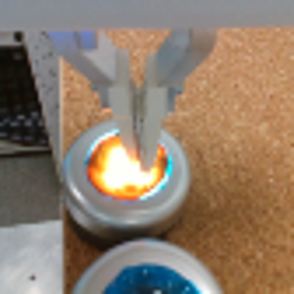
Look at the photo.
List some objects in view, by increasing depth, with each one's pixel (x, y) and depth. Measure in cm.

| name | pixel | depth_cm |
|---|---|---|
| round silver metal tin | [103, 271] | 15.4 |
| round silver metal tin | [99, 215] | 17.5 |
| black keyboard | [22, 124] | 160.6 |

